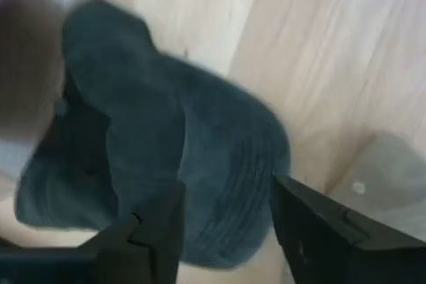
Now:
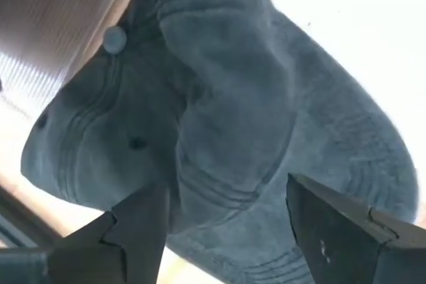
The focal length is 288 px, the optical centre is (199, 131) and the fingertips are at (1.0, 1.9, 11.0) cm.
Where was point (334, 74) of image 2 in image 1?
[211, 82]
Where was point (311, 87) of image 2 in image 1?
[193, 94]
